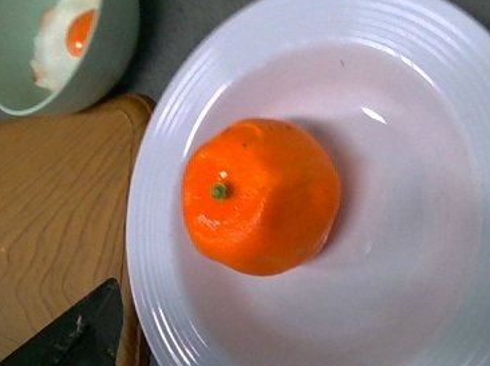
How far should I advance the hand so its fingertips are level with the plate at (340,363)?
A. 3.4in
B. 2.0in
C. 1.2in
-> A
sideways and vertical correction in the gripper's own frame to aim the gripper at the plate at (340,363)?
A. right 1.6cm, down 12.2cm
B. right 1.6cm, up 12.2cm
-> A
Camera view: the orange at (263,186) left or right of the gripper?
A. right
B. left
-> B
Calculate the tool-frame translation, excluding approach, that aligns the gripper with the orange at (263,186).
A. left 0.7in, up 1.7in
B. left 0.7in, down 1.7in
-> B
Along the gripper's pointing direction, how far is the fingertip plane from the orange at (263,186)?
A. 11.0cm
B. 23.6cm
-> A
